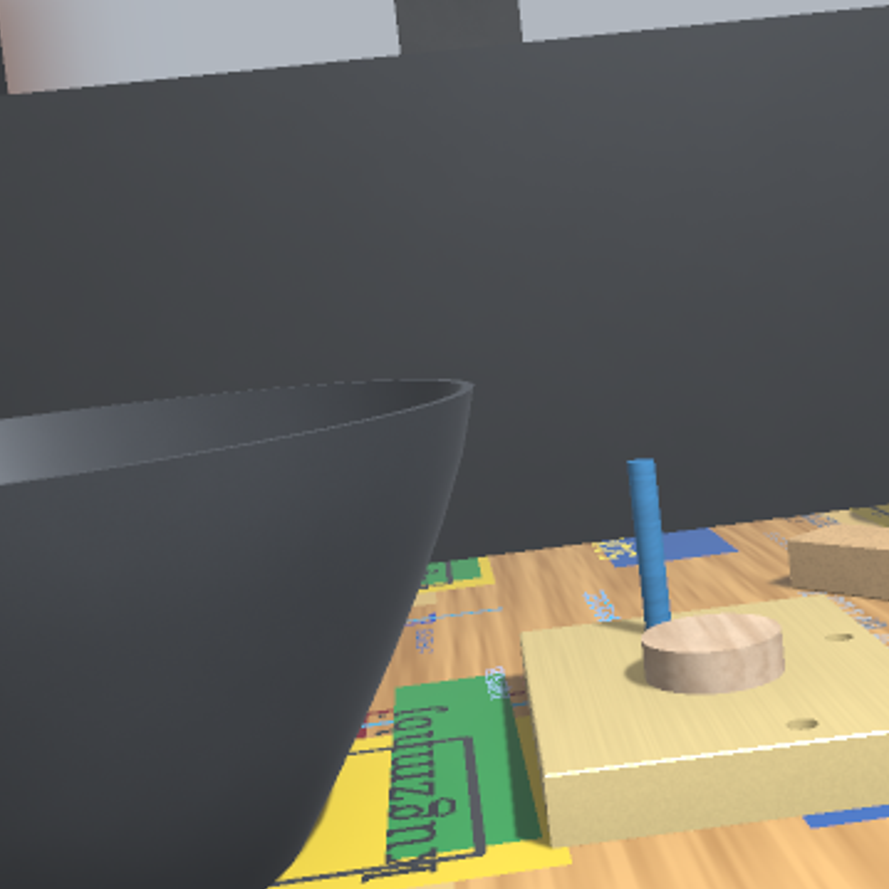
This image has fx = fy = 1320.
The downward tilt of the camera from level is 6°.
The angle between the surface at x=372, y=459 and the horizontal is 74°.
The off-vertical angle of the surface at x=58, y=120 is 0°.
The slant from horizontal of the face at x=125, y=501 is 74°.
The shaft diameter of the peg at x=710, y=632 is 1.5 inches.
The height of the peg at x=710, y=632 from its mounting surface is 0.4 inches.
